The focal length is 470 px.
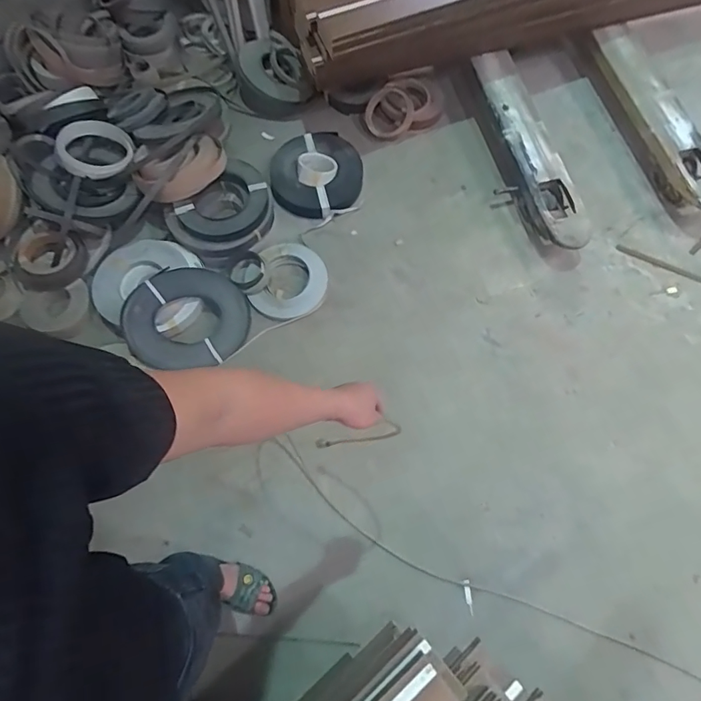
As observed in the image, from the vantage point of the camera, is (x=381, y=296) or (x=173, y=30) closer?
(x=381, y=296)

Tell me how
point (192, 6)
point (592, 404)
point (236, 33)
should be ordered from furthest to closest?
point (192, 6) → point (236, 33) → point (592, 404)

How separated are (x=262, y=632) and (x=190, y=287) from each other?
106.8cm

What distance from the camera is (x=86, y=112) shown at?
70.32 inches

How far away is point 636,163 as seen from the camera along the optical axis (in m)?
1.909

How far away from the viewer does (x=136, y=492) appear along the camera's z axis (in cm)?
128.8

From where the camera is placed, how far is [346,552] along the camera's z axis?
1346 mm

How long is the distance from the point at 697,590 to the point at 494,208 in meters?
1.366

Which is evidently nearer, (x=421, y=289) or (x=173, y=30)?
(x=421, y=289)

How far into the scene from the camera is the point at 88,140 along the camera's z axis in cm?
182.8

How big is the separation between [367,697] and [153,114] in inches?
76.87

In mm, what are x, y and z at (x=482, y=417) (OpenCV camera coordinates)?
(436, 222, 1547)

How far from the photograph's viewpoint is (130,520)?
1278 millimetres

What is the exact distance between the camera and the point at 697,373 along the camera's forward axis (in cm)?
155.4

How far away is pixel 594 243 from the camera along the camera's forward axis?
1.675 m

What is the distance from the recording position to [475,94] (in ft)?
6.110

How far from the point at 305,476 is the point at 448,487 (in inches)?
17.64

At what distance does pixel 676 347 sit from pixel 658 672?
975mm

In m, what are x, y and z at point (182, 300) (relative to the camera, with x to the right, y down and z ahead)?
(-0.567, -0.167, 1.574)

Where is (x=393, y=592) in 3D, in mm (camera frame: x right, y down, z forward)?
(120, 672, 1299)

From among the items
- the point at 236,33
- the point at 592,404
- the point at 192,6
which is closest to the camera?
the point at 592,404

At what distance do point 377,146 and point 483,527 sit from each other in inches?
58.12

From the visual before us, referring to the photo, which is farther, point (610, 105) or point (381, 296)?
point (610, 105)
